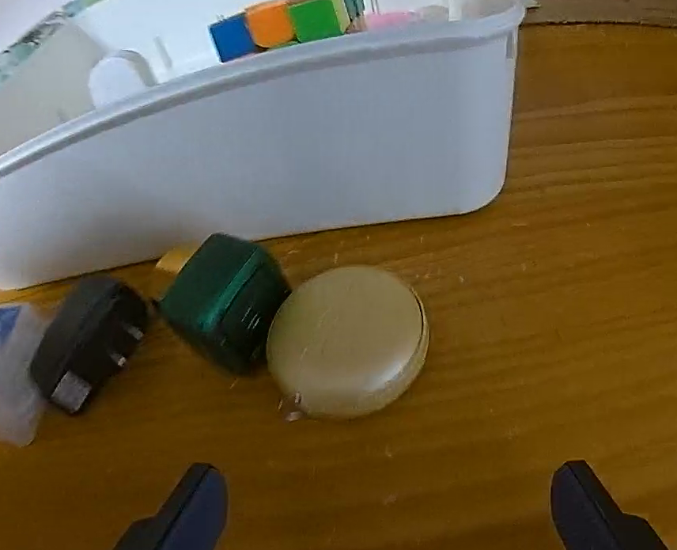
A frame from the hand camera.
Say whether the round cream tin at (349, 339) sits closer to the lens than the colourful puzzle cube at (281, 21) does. Yep.
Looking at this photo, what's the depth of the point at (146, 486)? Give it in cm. 15.4
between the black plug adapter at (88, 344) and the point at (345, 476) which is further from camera black plug adapter at (88, 344)
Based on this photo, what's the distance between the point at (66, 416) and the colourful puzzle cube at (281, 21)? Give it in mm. 186
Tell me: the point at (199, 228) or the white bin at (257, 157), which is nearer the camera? white bin at (257, 157)
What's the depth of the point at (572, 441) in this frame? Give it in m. 0.127
